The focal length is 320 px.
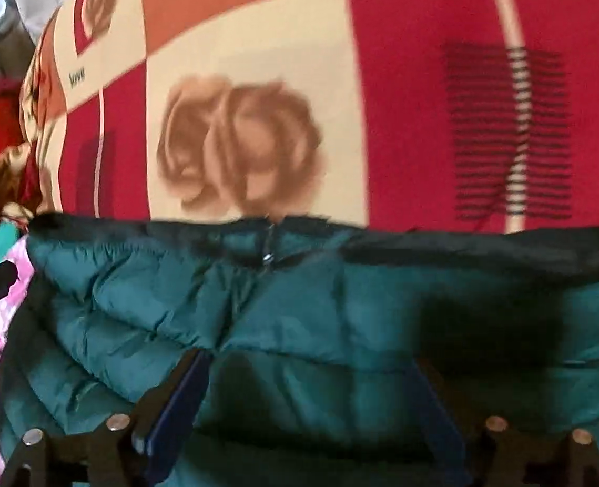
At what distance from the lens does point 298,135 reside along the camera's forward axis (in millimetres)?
270

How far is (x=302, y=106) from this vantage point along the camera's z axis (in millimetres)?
260

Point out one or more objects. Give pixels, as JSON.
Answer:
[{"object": "green puffer jacket", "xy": [319, 333]}]

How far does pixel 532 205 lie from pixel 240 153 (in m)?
0.26

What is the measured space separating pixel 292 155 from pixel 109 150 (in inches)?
11.89

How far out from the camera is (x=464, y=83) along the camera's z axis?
0.661 feet

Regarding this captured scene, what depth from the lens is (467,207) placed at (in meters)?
0.22

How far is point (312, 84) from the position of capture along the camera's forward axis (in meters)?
0.25

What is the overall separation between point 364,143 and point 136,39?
0.34 meters

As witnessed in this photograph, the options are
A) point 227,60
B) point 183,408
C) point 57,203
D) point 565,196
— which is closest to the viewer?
point 183,408

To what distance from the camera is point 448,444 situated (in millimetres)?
69

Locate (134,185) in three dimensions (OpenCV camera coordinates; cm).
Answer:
(-21.2, -7.8, 37.6)

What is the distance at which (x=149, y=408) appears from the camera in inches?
2.94

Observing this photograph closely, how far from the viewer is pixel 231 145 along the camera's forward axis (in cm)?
29.8

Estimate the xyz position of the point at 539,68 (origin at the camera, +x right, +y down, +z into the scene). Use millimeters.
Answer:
(183, -142, 171)

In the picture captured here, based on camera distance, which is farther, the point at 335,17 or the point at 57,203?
the point at 57,203

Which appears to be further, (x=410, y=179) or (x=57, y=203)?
(x=57, y=203)

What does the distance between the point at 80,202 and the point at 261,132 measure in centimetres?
36.3
